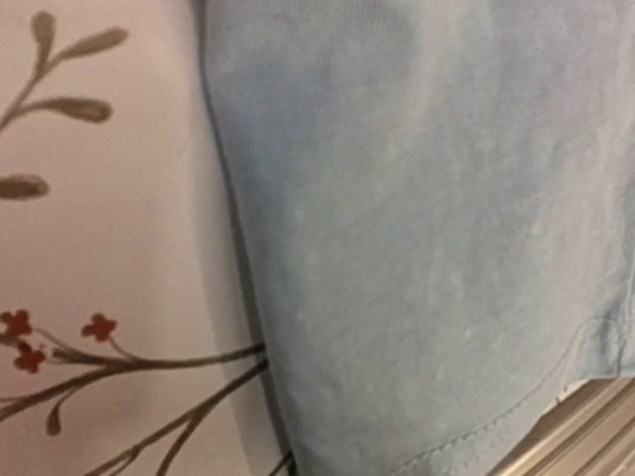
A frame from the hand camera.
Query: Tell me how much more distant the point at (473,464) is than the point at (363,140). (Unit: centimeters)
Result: 3.0 cm
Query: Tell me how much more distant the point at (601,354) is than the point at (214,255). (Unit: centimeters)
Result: 5.0 cm
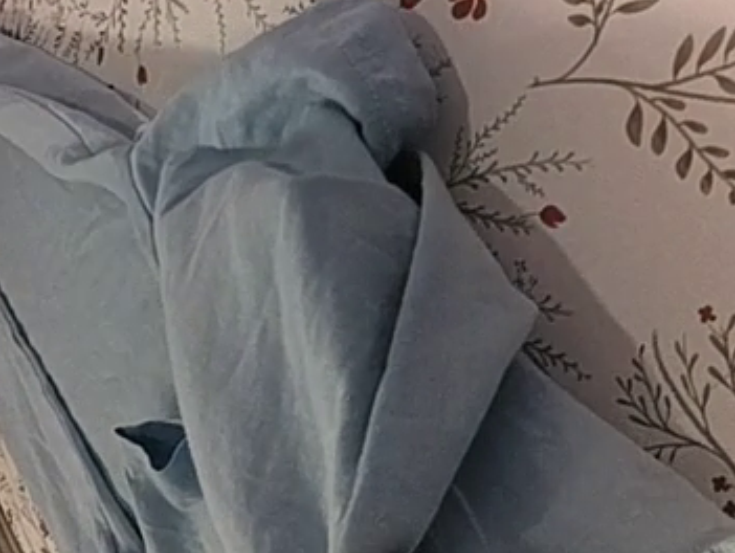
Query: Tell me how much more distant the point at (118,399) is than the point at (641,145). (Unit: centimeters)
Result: 19.2 cm
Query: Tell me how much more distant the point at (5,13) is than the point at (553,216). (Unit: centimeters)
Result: 32.7 cm
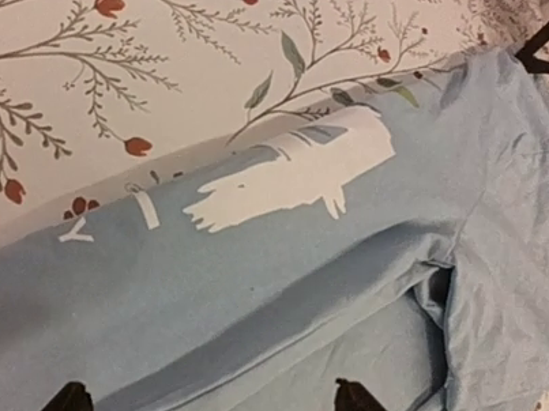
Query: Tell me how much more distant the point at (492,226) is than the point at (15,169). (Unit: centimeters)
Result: 12.3 cm
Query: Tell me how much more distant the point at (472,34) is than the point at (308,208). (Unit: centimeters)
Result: 13.2 cm
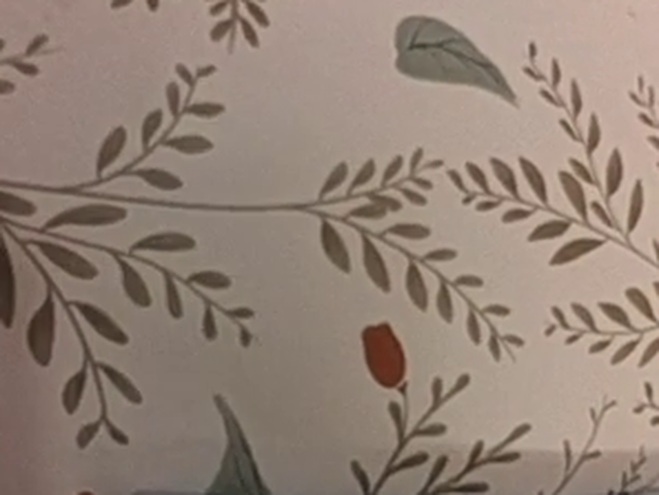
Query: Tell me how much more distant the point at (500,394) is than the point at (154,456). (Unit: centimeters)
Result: 2.0 cm
